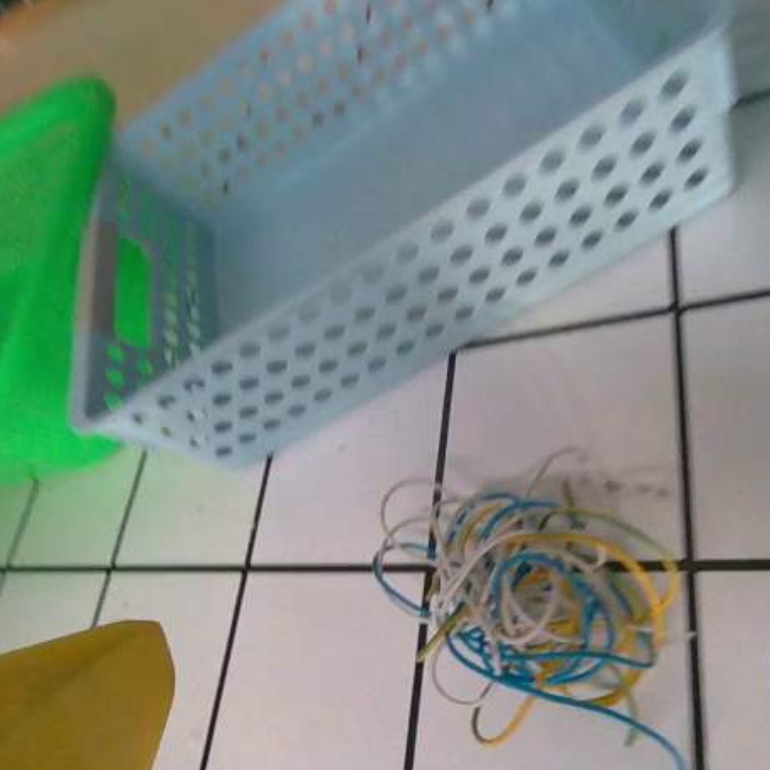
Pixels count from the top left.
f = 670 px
Question: What's the vertical misalignment between the gripper heading and the light blue basket at pixel 385,174, seen in the wrist cam?
Answer: Target offset 2.3 centimeters up.

Question: How far away does the light blue basket at pixel 385,174 sit from the point where this was shot?
Answer: It's roughly 37.5 centimeters from the lens.

Question: lateral offset of the light blue basket at pixel 385,174 from the gripper fingers?
Answer: Estimate: 4.2 centimeters to the left.

